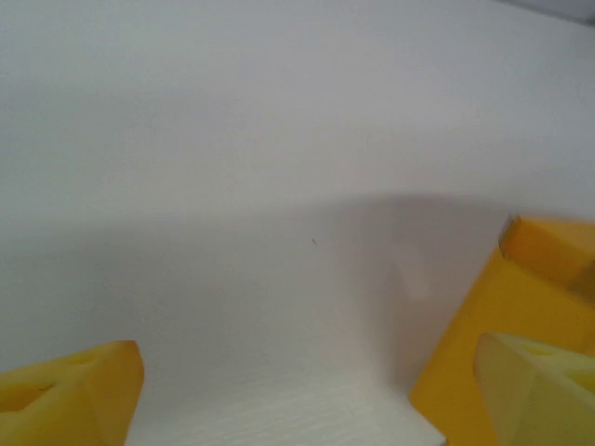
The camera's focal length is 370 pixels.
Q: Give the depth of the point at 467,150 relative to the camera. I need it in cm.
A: About 34.1 centimetres.
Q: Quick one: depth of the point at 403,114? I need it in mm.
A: About 328 millimetres.
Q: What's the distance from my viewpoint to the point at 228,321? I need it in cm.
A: About 18.9 centimetres.
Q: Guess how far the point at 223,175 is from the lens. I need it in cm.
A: About 22.8 centimetres.
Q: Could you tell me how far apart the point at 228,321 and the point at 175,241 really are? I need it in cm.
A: About 5.2 centimetres.
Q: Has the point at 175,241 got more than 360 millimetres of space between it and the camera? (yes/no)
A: No.
